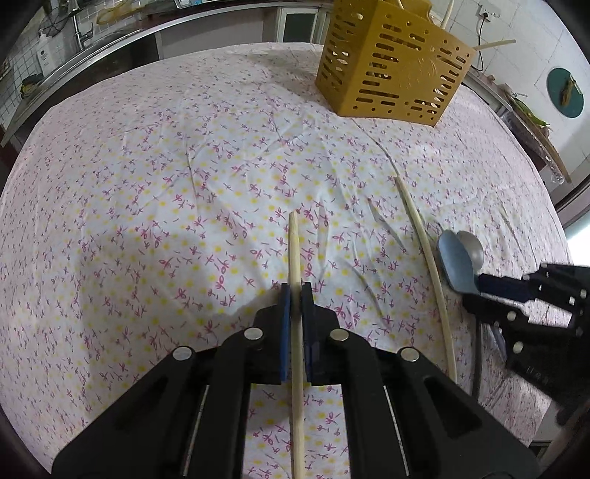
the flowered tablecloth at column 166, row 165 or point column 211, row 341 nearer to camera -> point column 211, row 341
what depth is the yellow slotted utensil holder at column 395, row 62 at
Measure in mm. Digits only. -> 148
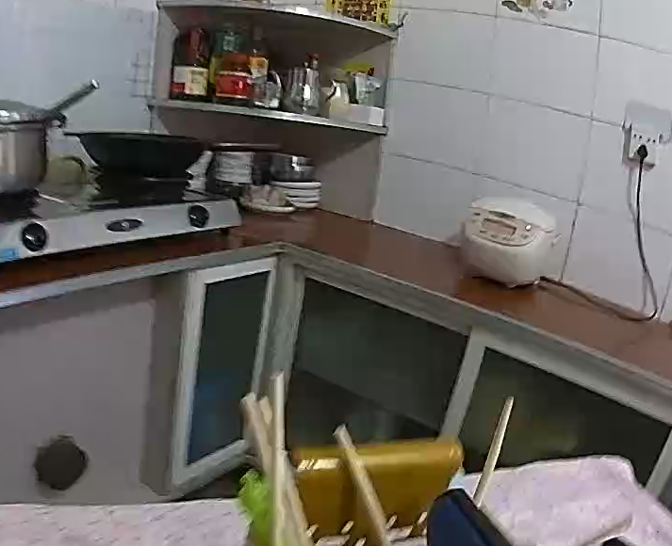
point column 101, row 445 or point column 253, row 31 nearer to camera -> point column 101, row 445
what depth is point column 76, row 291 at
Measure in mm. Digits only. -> 1017
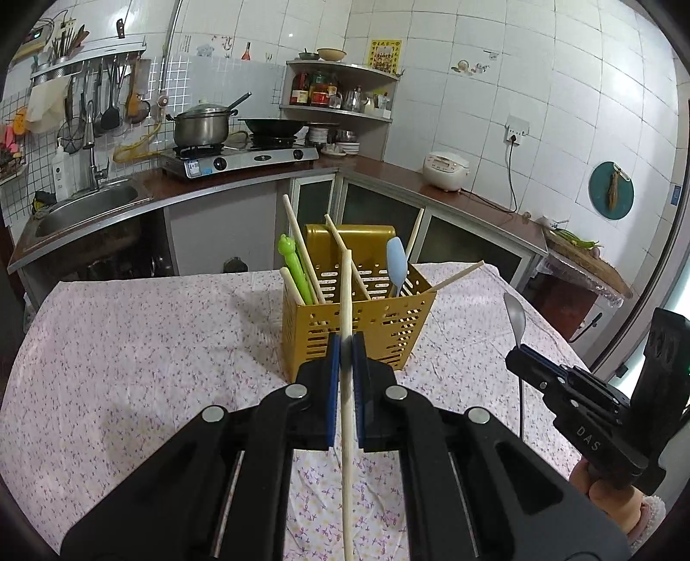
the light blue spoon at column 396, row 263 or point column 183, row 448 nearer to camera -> point column 183, row 448
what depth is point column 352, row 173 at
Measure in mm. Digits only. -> 1294
